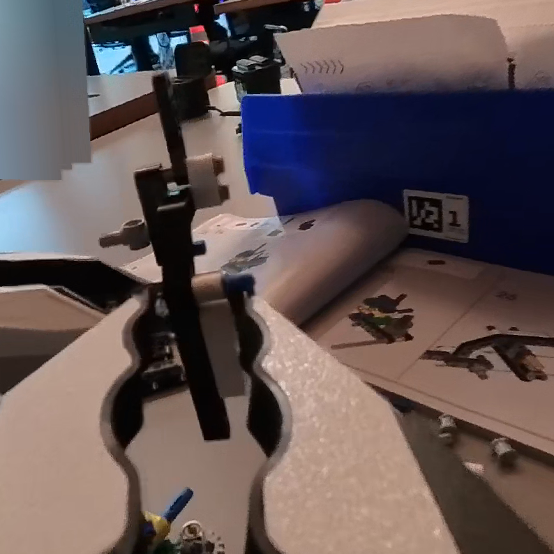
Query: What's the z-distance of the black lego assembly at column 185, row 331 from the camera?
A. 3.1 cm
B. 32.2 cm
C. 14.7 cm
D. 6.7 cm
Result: C
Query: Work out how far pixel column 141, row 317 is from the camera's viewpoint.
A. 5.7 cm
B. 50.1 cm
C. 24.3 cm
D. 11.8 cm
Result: D
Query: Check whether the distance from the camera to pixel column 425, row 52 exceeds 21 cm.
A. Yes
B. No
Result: A
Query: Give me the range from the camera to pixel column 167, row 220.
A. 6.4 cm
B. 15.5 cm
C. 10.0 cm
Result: B
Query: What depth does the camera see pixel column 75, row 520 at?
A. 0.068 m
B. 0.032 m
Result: A
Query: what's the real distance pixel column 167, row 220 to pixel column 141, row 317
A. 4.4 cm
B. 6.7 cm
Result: A
